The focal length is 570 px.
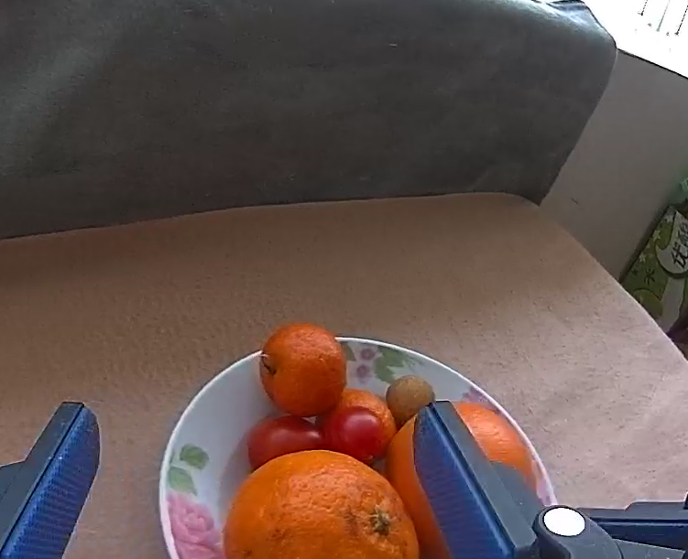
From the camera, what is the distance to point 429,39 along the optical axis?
0.346 m

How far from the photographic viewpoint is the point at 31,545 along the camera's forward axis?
0.235 ft

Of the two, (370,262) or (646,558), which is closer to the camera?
(646,558)

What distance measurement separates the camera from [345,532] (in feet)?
0.556

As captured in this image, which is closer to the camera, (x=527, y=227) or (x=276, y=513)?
(x=276, y=513)

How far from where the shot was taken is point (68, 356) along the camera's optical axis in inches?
10.13

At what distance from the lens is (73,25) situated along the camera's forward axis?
22.7cm

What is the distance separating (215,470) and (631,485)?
0.249 m

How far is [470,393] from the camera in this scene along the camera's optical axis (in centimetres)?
28.3

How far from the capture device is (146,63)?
0.251 m

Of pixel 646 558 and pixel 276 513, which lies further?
pixel 276 513

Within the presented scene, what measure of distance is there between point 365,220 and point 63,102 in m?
0.235

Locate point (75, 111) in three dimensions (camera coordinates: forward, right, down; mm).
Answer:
(245, -130, -84)

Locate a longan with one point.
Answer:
[408,398]

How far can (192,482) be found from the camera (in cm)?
20.9

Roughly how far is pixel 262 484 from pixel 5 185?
0.641 feet

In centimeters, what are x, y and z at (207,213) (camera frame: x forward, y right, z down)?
(35.7, -8.9, -4.3)

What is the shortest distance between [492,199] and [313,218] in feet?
0.636
